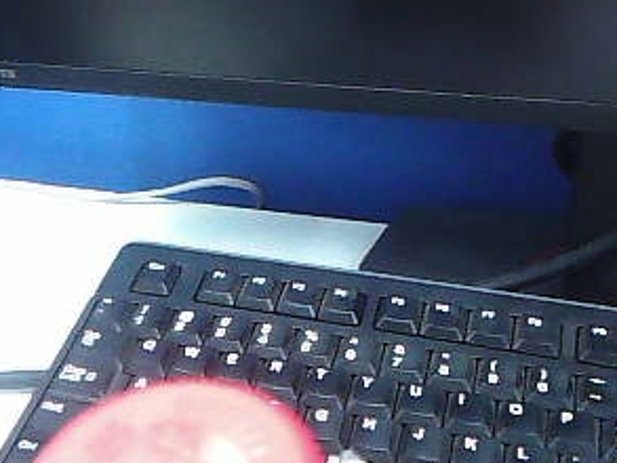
Kindly provide the distance between the spot at pixel (582, 7) and the spot at pixel (249, 129). Give it in cm. Reply in plain English. 26.4 cm or so.
Kindly provide the distance between the spot at pixel (70, 262) and the spot at pixel (57, 388). Give it in cm. Reply in plain English. 13.1 cm or so.
Kindly provide the distance between the spot at pixel (302, 106) and the spot at pixel (165, 87). Give it in cm. Reply in plain English. 5.8 cm or so.
Along the viewing direction, how far away is the spot at pixel (582, 7), in cm? Reply in plain English. It's 32.6 cm away.
Determine whether the spot at pixel (57, 388) or the spot at pixel (249, 129) is closer to the camera. Reply in plain English. That's the spot at pixel (57, 388).
